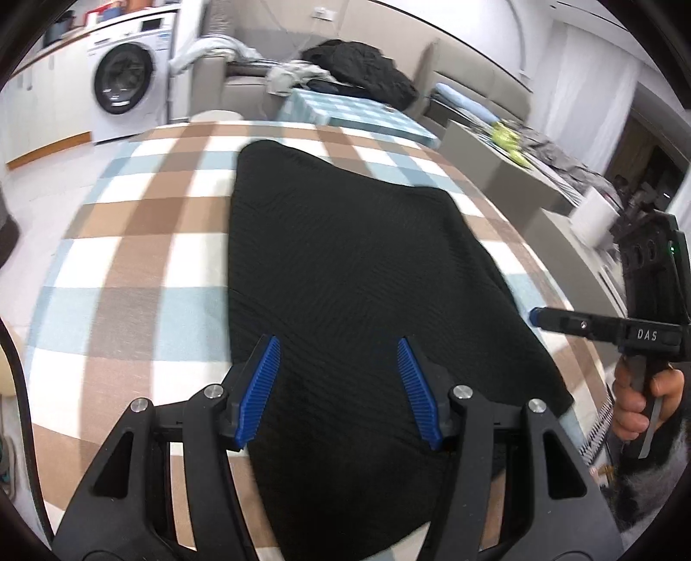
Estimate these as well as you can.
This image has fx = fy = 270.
Comparing the surface at <427, 389> and the surface at <185, 266>, the smaller distance from the camera belongs to the surface at <427, 389>.
The picture puts the surface at <154, 133> at a depth of 0.389 m.
From where the picture was taken, the surface at <525, 205> is about 0.972 m away.
